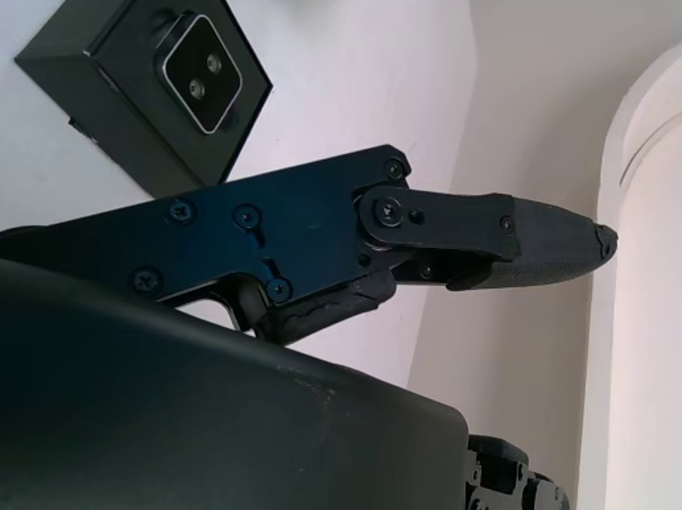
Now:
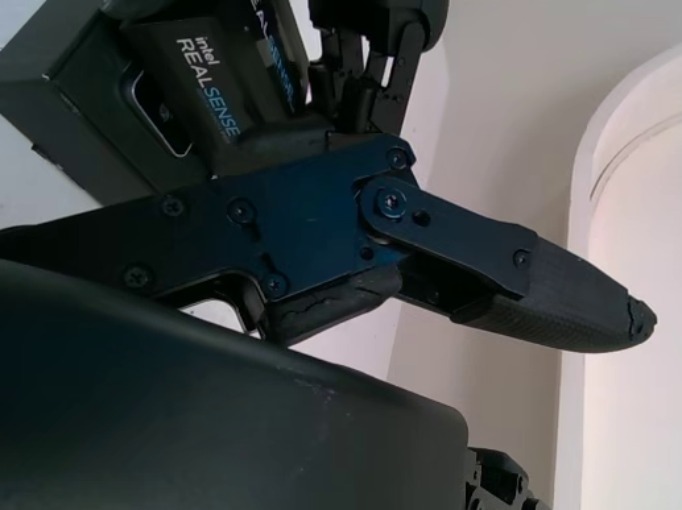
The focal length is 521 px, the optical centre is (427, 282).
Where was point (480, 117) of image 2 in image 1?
[508, 103]
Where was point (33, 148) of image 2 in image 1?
[70, 122]
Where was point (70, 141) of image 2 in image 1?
[107, 116]
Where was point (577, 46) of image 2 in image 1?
[608, 29]
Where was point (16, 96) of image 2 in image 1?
[57, 72]
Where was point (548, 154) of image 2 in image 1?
[577, 139]
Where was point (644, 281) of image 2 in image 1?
[674, 267]
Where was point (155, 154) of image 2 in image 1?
[186, 130]
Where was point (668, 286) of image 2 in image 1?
out of view
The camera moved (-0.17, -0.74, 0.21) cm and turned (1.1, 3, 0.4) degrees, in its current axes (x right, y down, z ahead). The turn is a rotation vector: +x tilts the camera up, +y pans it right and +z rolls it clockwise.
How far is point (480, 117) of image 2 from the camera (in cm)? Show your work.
Match in image 1: (508, 103)
Lens distortion: small
With the camera's turn undone = (508, 103) rotated by (-1.1, -3, -0.4) degrees = (479, 115)
Disparity in y = 115 - 117 = -2 px, too small to triangulate
Estimated depth ≈ 92.1 cm
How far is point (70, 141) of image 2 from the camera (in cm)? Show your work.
Match in image 1: (107, 116)
Lens distortion: small
With the camera's turn undone = (107, 116) rotated by (-1.1, -3, -0.4) degrees = (69, 124)
Disparity in y = 124 - 141 = -17 px
Pixels from centre = 124 - 282 = -158 px
Depth = (focal length · move down - pixels from centre · move ahead) / disparity = (521 · (-0.74) - (-158) · 0.21) / (-17) = (-385.54 - (-33.18)) / (-17) = -352.36 / (-17) = 20.7 cm
